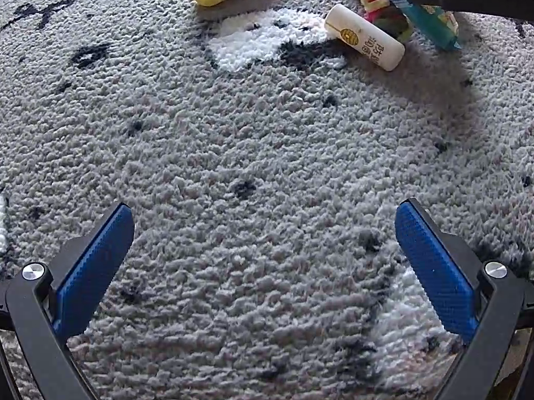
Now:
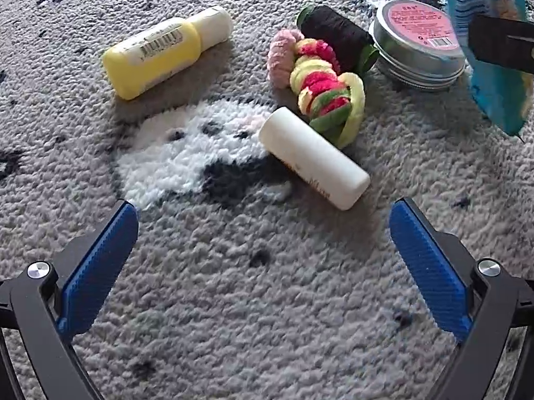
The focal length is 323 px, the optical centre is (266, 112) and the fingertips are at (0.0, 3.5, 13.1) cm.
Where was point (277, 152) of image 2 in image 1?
[339, 30]
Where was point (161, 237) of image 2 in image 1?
[252, 87]
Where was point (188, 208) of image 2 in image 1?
[271, 69]
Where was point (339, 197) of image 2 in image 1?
[385, 61]
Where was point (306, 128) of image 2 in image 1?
[359, 17]
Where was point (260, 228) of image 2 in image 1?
[327, 83]
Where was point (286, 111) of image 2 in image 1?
[342, 6]
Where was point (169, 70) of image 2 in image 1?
out of view
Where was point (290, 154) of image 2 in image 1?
[348, 30]
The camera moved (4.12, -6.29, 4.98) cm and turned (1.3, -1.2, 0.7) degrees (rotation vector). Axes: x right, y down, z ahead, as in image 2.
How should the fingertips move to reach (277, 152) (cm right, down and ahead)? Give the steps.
In image 1: (339, 30)
Lens distortion: small
Corrected for the turn = (339, 30) rotated by (-1.3, 1.2, -0.7) degrees = (345, 36)
Shift in y = 36 − 152 = -116 px
Pixels from centre = 36 − 112 = -76 px
Depth = (focal length × move down − pixels from centre × move ahead) / shift = (323 × (-6.29) − (-76) × 4.98) / (-116) = (-2031.67 − (-378.48)) / (-116) = -1653.19 / (-116) = 14.3 cm
Right of the camera = (x − centre x) × depth / focal length = (277 − 266) × 14.3 / 323 = 0.5 cm
Down from the camera = (y − centre y) × depth / focal length = (152 − 112) × 14.3 / 323 = 1.8 cm
From the fingertips = (right, down, depth) − fingertips = (0.5, 1.8, 14.3) − (0.0, 3.5, 13.1) = (0.5, -1.7, 1.2) cm
Would closing now pinch that exact spot? no
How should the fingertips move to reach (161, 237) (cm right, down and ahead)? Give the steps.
In image 1: (252, 87)
Lens distortion: too large to triangulate
Depth by eye ≈ 12.6 cm
Right of the camera ≈ -4.5 cm
Down from the camera ≈ 5.4 cm
From the fingertips = (right, down, depth) − fingertips = (-4.5, 5.4, 12.6) − (0.0, 3.5, 13.1) = (-4.5, 1.9, -0.5) cm
Would closing now pinch that exact spot? maybe
